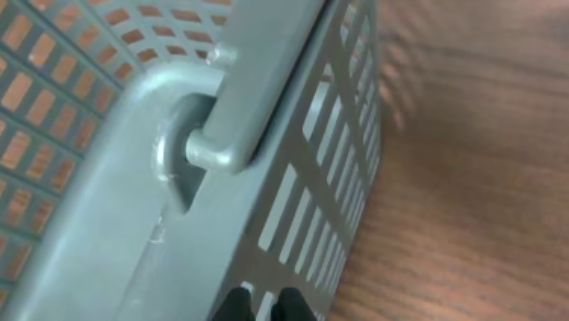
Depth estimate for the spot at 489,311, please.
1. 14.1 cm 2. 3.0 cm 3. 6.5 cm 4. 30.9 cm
4.
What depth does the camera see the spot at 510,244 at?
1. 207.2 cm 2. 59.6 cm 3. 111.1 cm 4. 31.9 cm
4.
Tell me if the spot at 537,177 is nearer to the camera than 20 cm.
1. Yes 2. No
2.
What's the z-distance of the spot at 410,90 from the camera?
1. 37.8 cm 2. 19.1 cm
1.
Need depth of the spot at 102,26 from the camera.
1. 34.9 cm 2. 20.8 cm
1.
